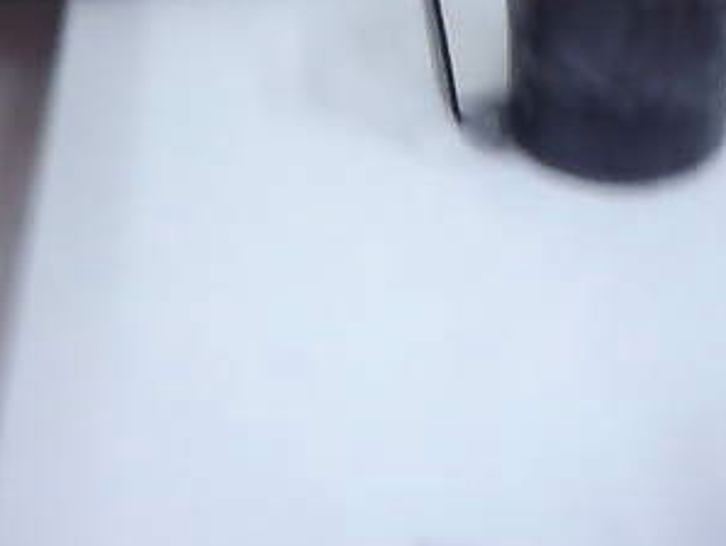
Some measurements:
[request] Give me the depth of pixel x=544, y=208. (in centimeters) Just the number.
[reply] 33.5
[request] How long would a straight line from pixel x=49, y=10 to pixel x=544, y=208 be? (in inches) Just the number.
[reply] 12.8
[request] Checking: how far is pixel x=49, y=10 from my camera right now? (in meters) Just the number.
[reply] 0.558
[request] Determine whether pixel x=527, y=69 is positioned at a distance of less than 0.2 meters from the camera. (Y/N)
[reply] N
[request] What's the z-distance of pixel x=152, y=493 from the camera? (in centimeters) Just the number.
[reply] 27.2
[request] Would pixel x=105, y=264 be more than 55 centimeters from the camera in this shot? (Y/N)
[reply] N
